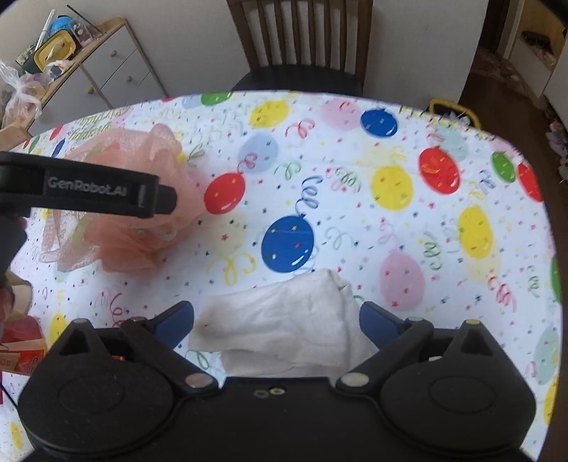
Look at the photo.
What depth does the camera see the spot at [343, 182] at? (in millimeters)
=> About 204mm.
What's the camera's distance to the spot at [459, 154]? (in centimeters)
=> I'd estimate 19.9cm.
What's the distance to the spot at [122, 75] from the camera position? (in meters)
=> 0.700m.
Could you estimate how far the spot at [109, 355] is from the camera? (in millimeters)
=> Its depth is about 63mm.
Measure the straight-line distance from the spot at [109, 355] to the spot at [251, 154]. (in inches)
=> Around 7.9in.
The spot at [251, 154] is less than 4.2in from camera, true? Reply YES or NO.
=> NO
